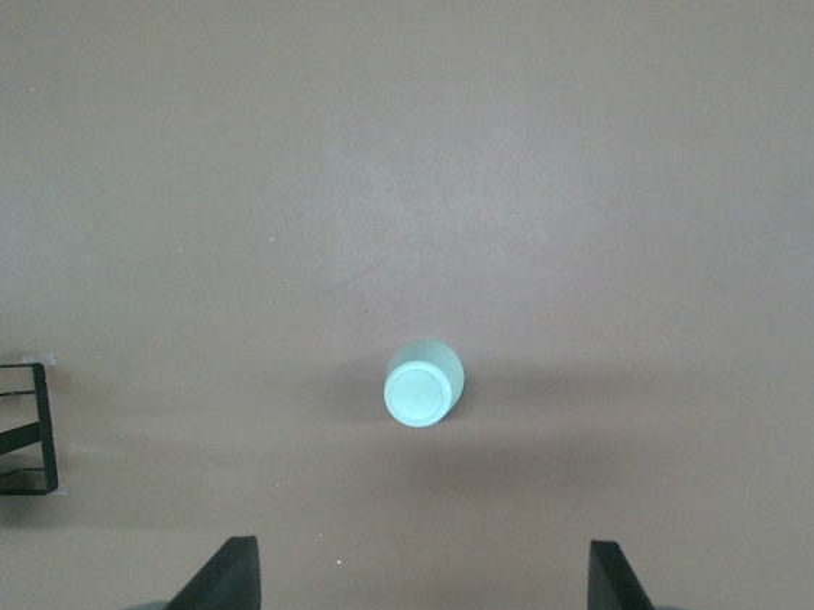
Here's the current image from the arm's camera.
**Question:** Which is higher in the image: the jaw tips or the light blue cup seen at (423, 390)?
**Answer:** The light blue cup seen at (423, 390)

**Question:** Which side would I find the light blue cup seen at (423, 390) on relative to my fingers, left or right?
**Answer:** Left

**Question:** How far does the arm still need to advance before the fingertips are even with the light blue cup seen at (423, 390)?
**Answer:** Approximately 30.2 cm

